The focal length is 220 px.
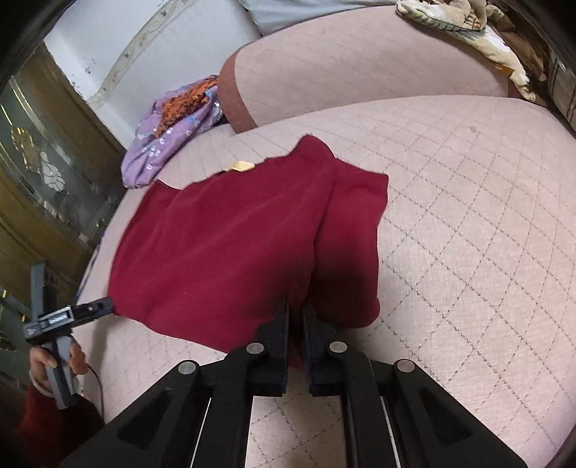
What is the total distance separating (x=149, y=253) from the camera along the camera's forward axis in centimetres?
24.3

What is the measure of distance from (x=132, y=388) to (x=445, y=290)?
1.158ft

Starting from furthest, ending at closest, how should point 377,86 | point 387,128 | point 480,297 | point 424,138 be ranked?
point 377,86 → point 387,128 → point 424,138 → point 480,297

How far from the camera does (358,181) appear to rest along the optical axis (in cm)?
20.1

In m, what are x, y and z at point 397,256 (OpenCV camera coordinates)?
(0.085, 0.008, 0.165)

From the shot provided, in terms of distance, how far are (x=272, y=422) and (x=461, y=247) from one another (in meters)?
0.20

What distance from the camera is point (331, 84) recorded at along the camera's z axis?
0.35 metres

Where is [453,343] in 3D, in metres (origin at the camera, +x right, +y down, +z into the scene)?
(0.109, 0.065, 0.111)

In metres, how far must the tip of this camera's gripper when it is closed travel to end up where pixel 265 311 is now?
0.03

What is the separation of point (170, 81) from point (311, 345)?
1.03 metres

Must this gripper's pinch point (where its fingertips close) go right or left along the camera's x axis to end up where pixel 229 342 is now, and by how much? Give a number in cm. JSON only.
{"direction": "left", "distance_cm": 4.8}

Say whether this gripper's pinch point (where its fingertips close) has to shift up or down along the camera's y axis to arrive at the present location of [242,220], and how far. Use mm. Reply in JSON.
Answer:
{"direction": "up", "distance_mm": 60}

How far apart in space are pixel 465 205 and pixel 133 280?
377 millimetres

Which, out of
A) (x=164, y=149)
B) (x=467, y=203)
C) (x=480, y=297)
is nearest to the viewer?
(x=480, y=297)

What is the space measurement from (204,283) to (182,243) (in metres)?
0.09

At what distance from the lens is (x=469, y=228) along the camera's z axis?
0.15 m

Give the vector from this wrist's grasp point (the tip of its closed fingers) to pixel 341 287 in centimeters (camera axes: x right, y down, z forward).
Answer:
(3.3, -0.9, 2.0)

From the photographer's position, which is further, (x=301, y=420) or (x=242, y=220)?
(x=242, y=220)

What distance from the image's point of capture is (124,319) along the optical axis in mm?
264

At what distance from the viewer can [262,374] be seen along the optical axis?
68mm

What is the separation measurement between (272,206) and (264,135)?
0.922 ft

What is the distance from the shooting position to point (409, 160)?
213 millimetres

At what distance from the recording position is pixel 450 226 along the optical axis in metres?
0.16

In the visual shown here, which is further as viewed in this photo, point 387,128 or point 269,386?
point 387,128

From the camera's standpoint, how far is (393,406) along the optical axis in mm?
56

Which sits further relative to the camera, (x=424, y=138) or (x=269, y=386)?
(x=424, y=138)

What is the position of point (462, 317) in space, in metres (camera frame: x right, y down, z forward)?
(0.119, 0.050, 0.117)
